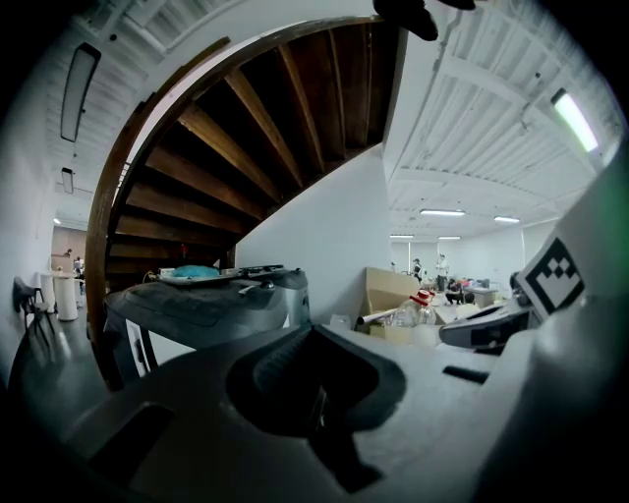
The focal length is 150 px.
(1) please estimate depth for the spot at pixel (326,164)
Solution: It's about 139.3 centimeters away.
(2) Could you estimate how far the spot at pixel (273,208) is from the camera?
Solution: 150.0 centimeters, roughly.
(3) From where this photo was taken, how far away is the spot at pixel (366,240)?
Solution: About 141.5 centimeters.
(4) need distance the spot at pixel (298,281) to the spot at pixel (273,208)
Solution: My estimate is 86.4 centimeters.
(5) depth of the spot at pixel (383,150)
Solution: The camera is 134.5 centimeters from the spot at pixel (383,150).
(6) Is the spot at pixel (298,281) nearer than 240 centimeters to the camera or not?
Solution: yes
